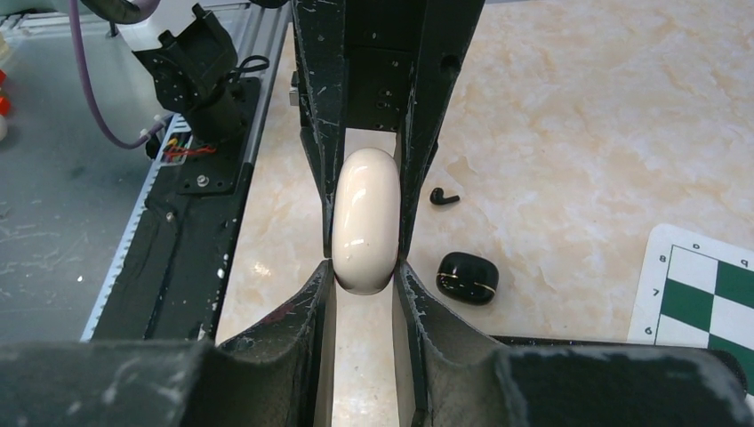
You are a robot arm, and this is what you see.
### In the direction the gripper is pointing, how far off is the black earbud @ (438, 199)? No need to be exact.
approximately 19 centimeters

### If the gripper were to line up with the black earbud @ (438, 199), would it shift left or right?
right

